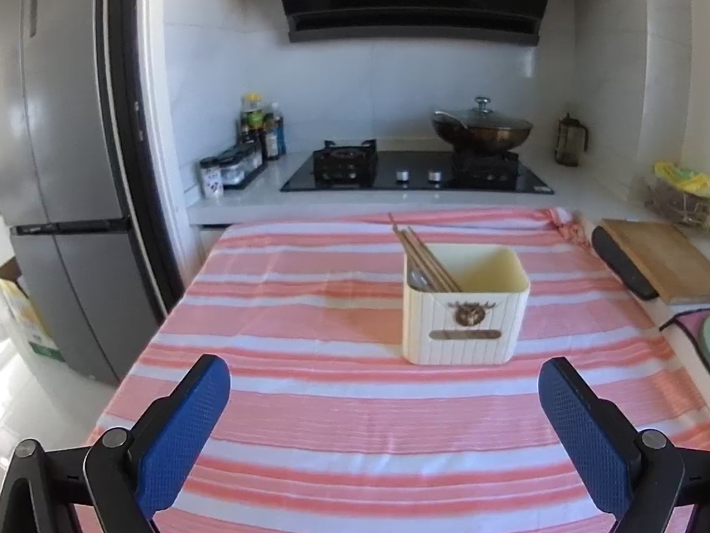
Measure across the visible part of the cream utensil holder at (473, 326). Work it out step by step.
Physical size ≈ 15.6 cm
Opposite edges: (403, 303), (525, 305)
Apparent size = √((525 − 403)² + (305 − 303)²) = 122 px
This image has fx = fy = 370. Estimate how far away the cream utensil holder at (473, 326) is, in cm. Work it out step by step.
Distance from the camera = focal length × physical size ÷ apparent size = 370 × 15.6 ÷ 122 = 47.3 cm
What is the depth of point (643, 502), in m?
0.05
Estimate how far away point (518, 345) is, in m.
0.52
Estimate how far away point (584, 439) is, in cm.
7.6
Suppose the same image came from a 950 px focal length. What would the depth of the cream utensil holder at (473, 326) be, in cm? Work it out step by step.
Distance from the camera = focal length × physical size ÷ apparent size = 950 × 15.6 ÷ 122 = 121.5 cm
